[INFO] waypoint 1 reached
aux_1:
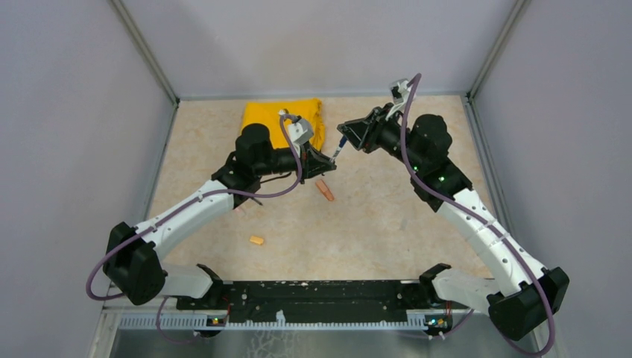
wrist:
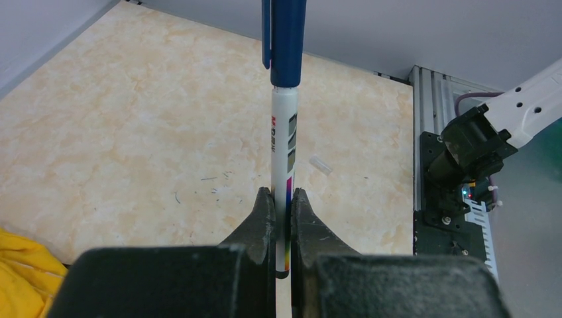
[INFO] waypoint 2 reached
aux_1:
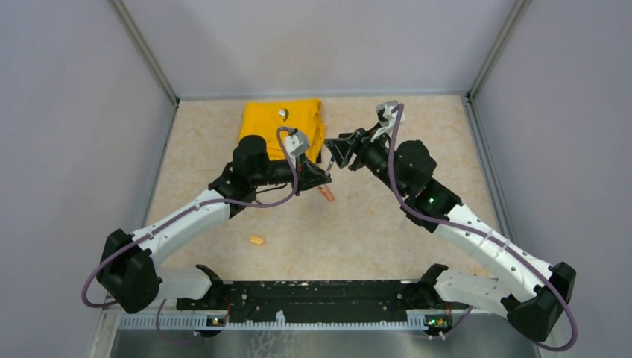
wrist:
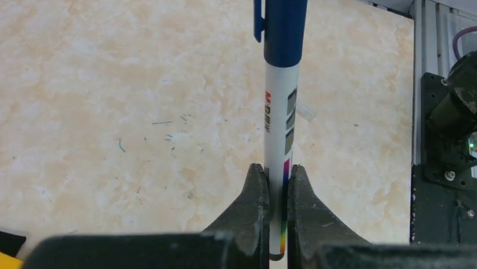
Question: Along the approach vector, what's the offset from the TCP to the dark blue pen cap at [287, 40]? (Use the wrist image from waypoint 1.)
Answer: 0.006 meters

